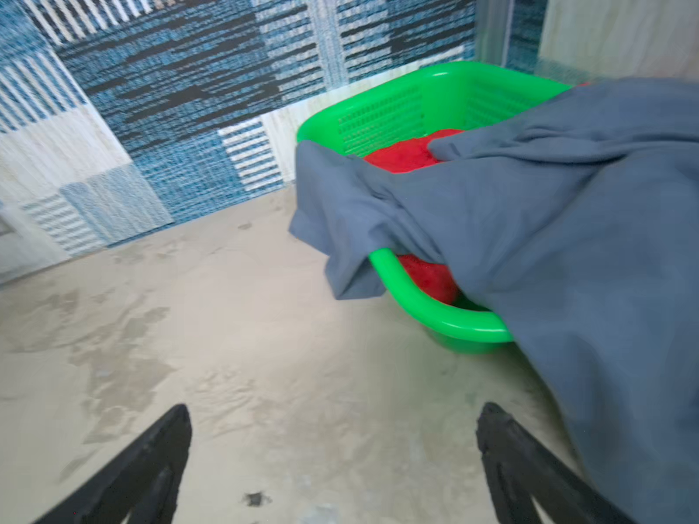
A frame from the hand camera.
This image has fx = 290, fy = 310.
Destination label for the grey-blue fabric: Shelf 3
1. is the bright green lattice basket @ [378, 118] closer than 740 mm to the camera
yep
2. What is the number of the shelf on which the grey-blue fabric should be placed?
Shelf 3
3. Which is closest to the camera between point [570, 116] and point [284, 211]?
point [570, 116]
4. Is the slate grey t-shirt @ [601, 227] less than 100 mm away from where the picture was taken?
nope
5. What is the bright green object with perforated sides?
A plastic basket
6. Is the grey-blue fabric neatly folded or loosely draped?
Loosely draped
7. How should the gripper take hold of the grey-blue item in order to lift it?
Pinch a loose fold and lift gently
